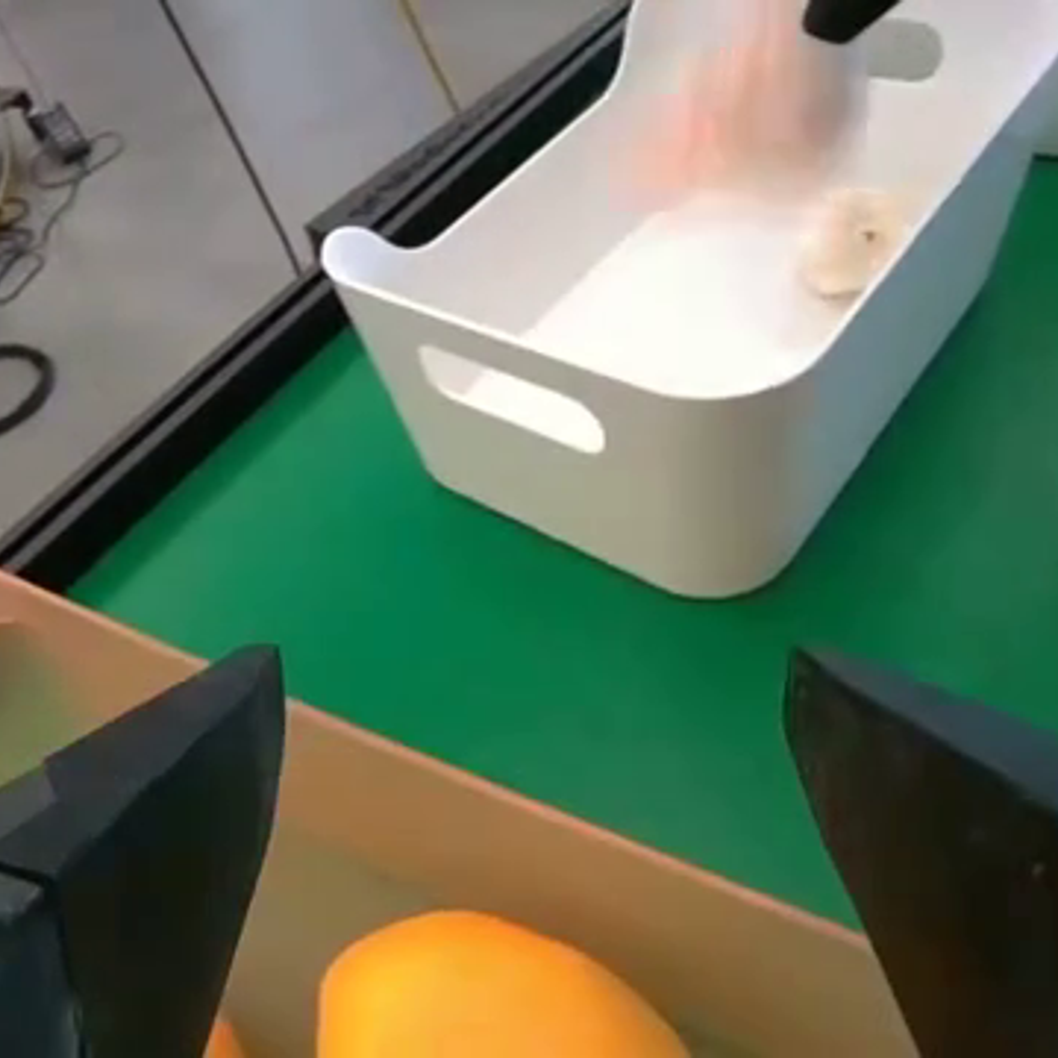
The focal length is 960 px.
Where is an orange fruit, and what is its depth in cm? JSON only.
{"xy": [474, 994], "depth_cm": 15.9}
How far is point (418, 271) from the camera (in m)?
0.293
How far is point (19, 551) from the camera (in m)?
0.306
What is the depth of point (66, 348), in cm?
201.2
